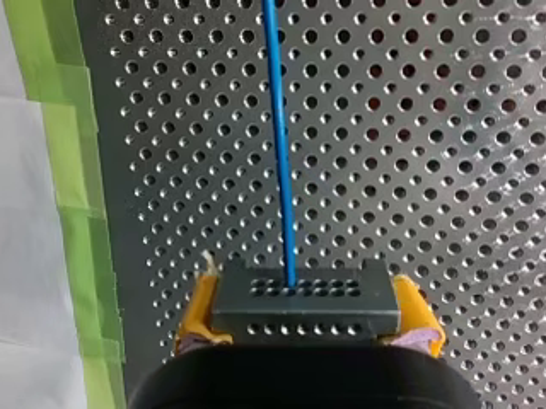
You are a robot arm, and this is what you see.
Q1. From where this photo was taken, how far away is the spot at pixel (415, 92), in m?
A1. 0.317 m

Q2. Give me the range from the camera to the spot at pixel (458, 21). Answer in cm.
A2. 29.6 cm

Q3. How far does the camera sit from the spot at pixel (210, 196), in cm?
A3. 37.8 cm

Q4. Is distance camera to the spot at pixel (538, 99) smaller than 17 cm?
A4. no

